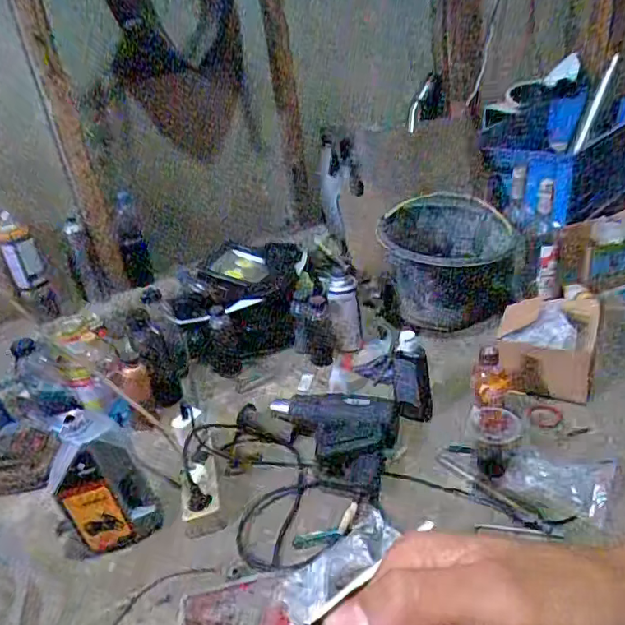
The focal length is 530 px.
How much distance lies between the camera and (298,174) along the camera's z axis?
1190 millimetres

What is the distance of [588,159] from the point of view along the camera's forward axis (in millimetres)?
1302

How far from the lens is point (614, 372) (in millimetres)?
896

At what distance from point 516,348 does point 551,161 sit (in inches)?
22.92

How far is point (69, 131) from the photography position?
3.594 feet

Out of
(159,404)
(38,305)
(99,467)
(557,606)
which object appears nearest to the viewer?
(557,606)

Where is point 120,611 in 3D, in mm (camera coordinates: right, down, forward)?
(-255, 397, 697)

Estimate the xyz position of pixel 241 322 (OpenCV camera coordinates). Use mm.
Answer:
(-148, 21, 1094)

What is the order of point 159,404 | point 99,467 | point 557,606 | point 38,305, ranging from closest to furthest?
point 557,606
point 99,467
point 159,404
point 38,305

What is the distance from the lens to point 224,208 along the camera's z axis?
1.281 metres

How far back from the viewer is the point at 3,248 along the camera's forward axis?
45.00 inches

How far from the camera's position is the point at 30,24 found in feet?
3.177

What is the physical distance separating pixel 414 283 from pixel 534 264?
239mm

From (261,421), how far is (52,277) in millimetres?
638

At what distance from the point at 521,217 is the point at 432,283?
0.870ft

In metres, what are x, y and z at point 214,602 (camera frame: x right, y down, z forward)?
(-0.124, 0.365, 0.662)

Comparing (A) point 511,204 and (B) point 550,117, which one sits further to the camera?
(B) point 550,117

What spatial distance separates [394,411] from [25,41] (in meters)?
0.966

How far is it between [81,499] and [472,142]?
1060mm

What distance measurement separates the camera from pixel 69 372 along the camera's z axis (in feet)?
3.298

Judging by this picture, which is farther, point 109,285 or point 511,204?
point 109,285

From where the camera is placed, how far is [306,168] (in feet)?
3.833

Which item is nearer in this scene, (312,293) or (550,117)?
(312,293)
